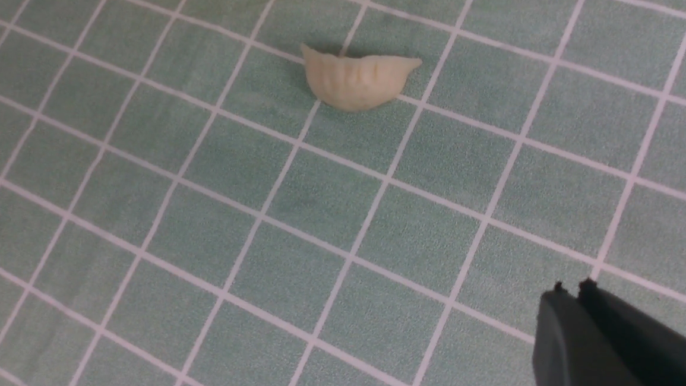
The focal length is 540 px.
Compute the depth of the white dumpling at pixel x=355, y=81 in camera coordinates. Use a full sentence. Seen from the camera, the white dumpling at pixel x=355, y=81 lies at a depth of 23.4 centimetres.
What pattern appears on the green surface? The green surface has a grid of pale pinkish lines.
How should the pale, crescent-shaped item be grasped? It should be grasped gently around its plump middle so that it is not squashed.
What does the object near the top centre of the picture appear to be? A beige dumpling-shaped item
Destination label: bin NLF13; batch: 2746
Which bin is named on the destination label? Bin NLF13
